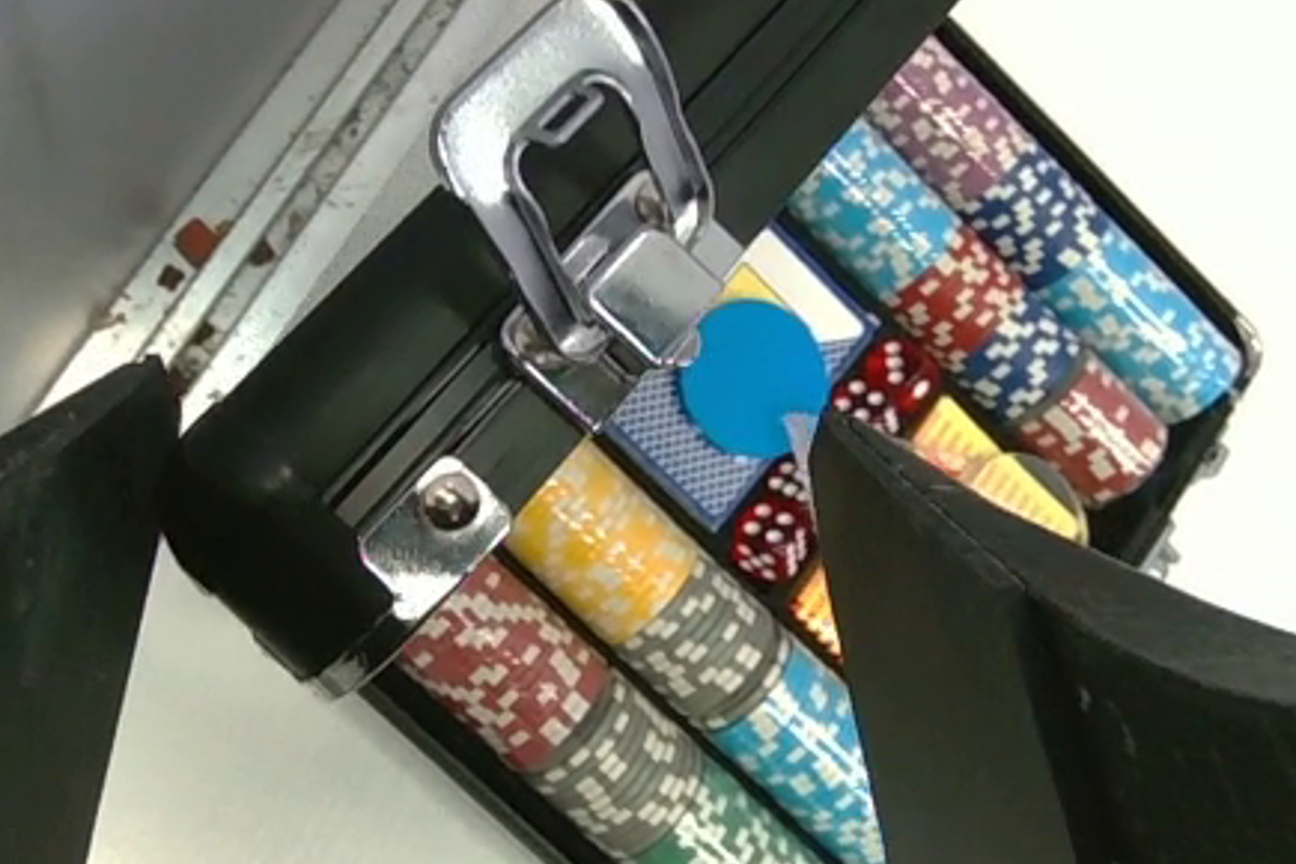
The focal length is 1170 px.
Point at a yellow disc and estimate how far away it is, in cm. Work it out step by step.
Location: (600, 546)
Edge pixels: (554, 592), (648, 498)
Apparent size = sqrt((648 - 554)^2 + (592 - 498)^2) = 133 px
True size: about 3.8 cm
Depth = focal length * true size / apparent size = 1170 * 3.8 / 133 = 33.4 cm
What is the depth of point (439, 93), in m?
0.395
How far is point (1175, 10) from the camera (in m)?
0.487
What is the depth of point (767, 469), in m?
0.368
